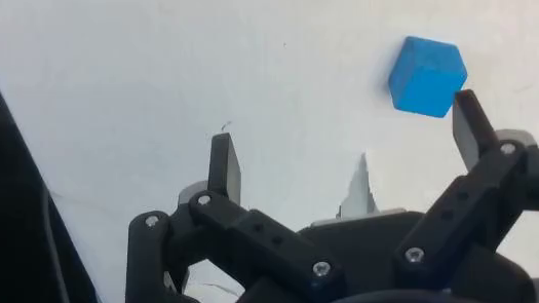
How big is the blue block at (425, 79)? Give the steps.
Real span ~ 6.9 cm
Endpoints: (419, 114), (434, 40)
Span in pixels = sqrt((434 - 419)**2 + (114 - 40)**2) = 76 px
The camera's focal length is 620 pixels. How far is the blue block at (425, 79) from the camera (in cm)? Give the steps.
Distance = focal length * real span / span in pixels = 620 * 6.9 / 76 = 56.3 cm
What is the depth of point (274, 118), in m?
0.65
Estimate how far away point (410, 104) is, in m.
0.57
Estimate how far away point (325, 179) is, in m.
0.71
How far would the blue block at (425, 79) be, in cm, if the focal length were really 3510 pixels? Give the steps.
Distance = focal length * real span / span in pixels = 3510 * 6.9 / 76 = 318.7 cm
